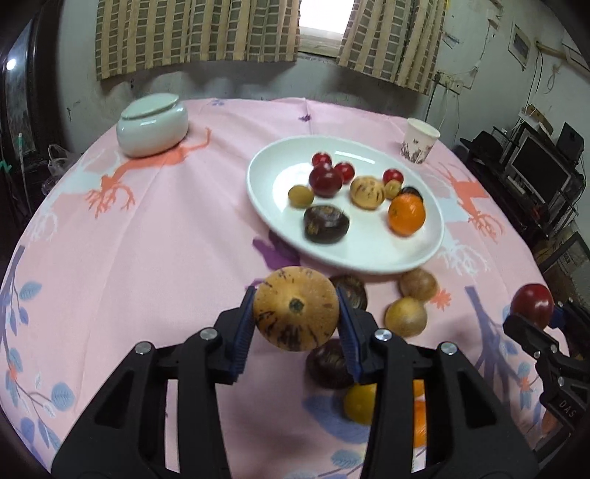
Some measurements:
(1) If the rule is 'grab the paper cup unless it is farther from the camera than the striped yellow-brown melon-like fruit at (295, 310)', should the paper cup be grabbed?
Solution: no
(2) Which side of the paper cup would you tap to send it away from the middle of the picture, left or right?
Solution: left
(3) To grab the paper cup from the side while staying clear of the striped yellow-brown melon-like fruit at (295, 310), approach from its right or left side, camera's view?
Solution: right
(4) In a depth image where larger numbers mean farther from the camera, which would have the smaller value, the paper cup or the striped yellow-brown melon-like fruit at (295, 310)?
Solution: the striped yellow-brown melon-like fruit
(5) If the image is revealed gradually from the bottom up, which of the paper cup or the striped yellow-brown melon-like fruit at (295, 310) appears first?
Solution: the striped yellow-brown melon-like fruit
